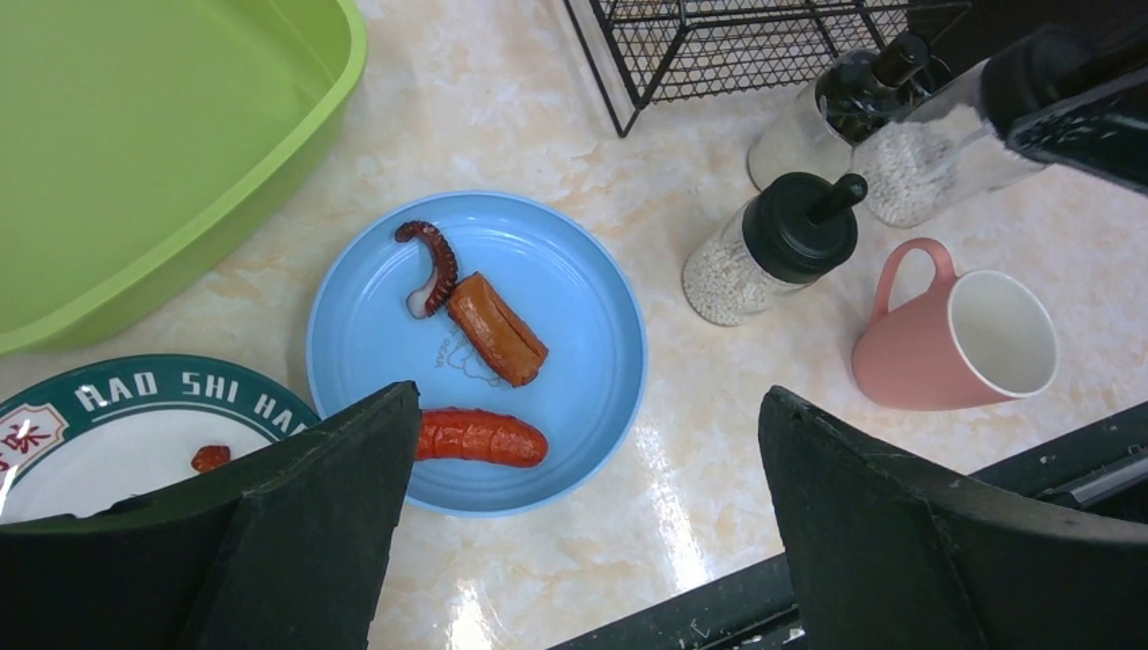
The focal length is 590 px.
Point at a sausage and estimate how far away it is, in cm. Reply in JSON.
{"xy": [467, 434], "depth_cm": 32.5}
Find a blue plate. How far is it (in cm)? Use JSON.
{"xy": [551, 271], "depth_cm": 39.2}
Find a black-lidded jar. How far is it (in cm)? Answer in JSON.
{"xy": [787, 240], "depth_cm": 32.0}
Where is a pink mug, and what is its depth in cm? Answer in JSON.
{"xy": [959, 351], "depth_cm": 33.8}
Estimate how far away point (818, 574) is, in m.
0.11
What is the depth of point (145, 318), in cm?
32.6
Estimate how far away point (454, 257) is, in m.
0.36
